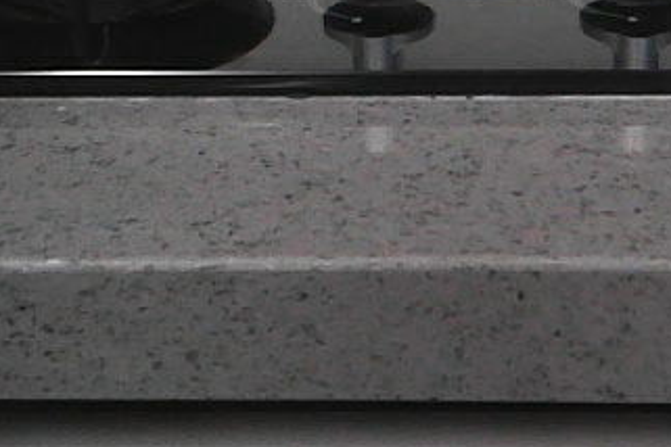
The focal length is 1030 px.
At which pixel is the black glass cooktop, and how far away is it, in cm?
(494, 15), 85.2 cm
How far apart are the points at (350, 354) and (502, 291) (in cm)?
4.0
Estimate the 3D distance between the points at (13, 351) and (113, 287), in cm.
3.2
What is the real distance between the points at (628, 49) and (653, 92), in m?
0.054
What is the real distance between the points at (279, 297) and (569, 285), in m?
0.067
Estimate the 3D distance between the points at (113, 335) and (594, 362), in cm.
11.3
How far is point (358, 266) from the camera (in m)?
0.234
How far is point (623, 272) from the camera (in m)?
0.233
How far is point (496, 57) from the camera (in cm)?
86.7
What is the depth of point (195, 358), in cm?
24.4
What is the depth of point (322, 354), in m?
0.243
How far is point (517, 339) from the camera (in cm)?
24.1
